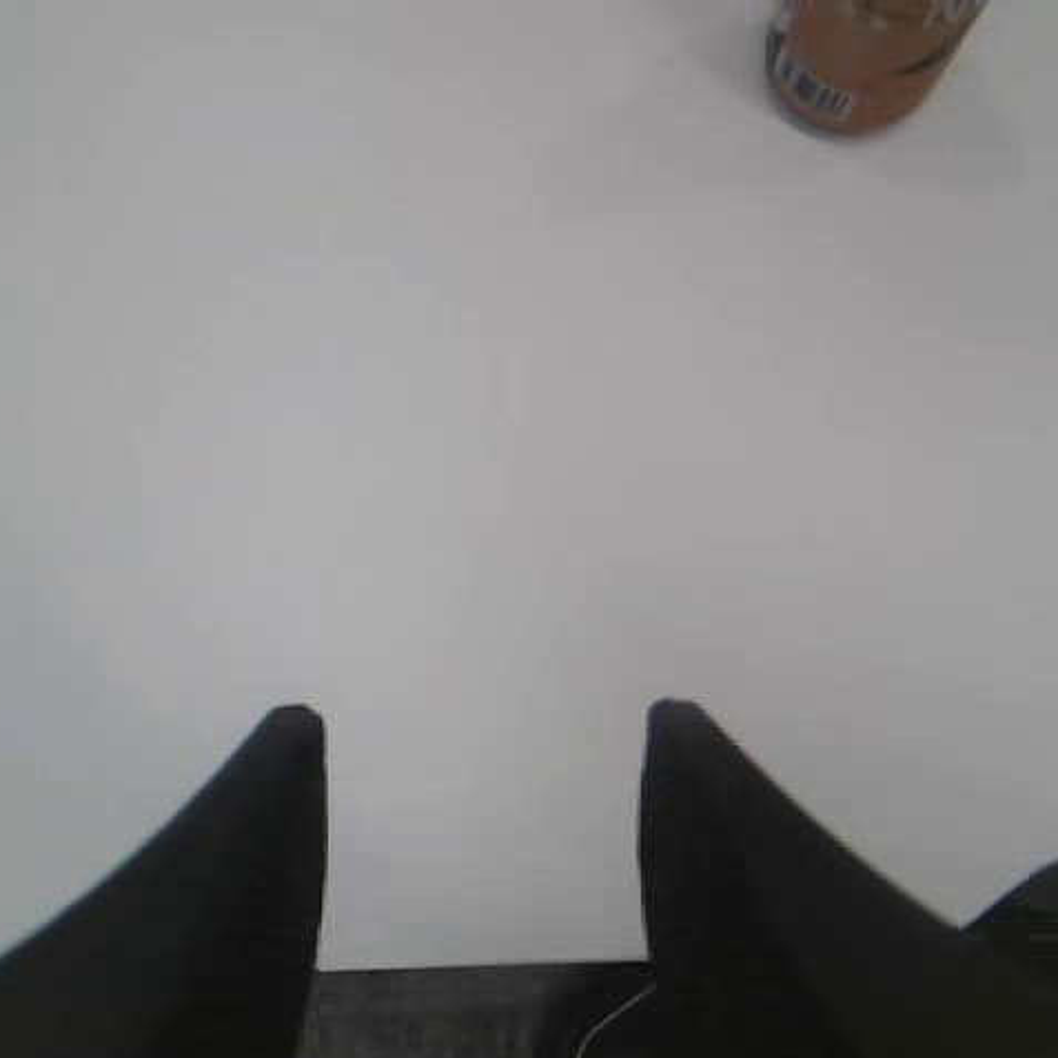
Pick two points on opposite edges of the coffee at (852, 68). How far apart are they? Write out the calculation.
Physical span ≈ 5.7 cm
Edges: (766, 68), (945, 68)
Span in pixels = 945 - 766 = 179 px
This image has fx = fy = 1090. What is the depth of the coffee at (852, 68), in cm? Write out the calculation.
Depth = focal length * physical span / span in pixels = 1090 * 5.7 / 179 = 34.7 cm
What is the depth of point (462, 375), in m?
0.343
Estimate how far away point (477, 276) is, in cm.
35.3
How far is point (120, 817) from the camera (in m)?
0.306
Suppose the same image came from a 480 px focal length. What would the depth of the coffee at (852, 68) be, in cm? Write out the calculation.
Depth = focal length * physical span / span in pixels = 480 * 5.7 / 179 = 15.3 cm
